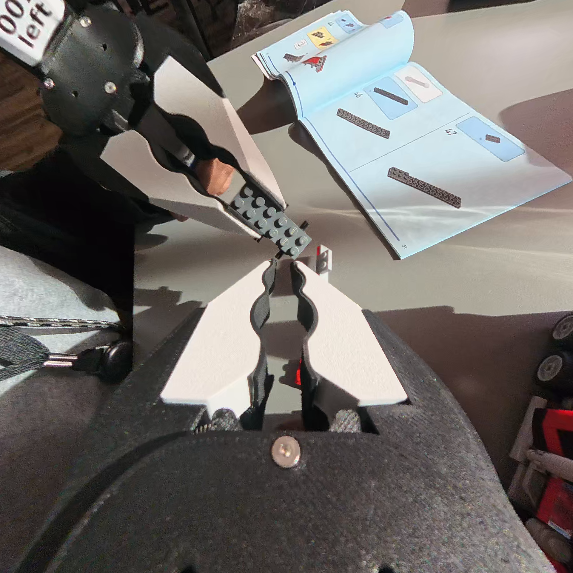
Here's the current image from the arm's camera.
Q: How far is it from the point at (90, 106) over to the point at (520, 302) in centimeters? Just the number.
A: 27.6
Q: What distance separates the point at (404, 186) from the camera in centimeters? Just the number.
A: 19.6
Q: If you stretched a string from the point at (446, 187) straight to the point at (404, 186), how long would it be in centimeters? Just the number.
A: 3.0
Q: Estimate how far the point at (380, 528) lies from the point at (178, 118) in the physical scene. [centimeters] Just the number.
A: 18.2
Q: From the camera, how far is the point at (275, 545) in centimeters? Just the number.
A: 3.9
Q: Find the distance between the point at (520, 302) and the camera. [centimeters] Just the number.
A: 14.5
